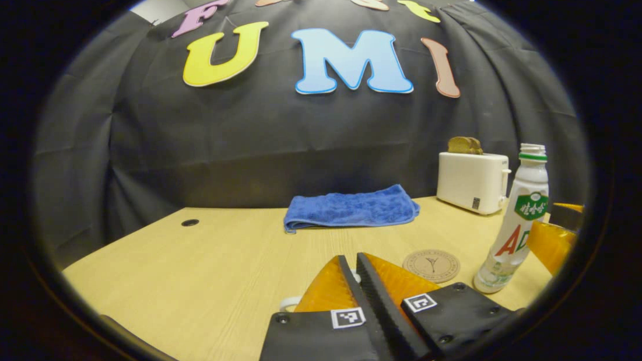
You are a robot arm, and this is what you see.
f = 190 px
Q1. Is the coaster @ column 432, row 265 more in the foreground than point column 300, row 270?
1. Yes
2. No
A1. 1

Q2. Of point column 268, row 241 and point column 318, row 189, which one is farther from the camera?
1. point column 318, row 189
2. point column 268, row 241
A2. 1

Q3. Need depth of point column 283, row 115 from the camera.
1. 19 cm
2. 53 cm
3. 32 cm
4. 89 cm
A3. 2

Q4. Depth ordering question: point column 262, row 224 in front of point column 417, row 237 relative to the camera?
1. Yes
2. No
A4. 2

Q5. What depth would a depth sensor at the camera report for point column 399, row 255?
1. 28 cm
2. 7 cm
3. 14 cm
A5. 1

